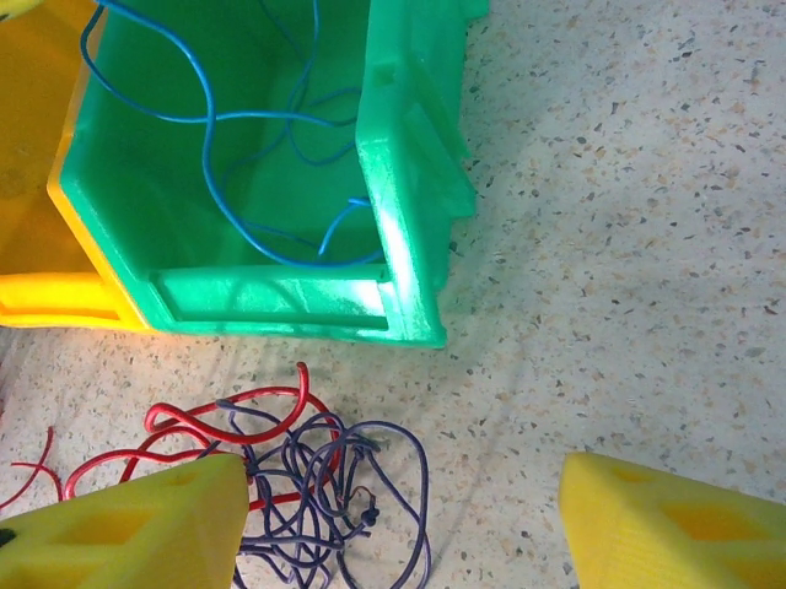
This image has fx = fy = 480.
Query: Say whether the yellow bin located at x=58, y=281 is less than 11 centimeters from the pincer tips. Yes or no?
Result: No
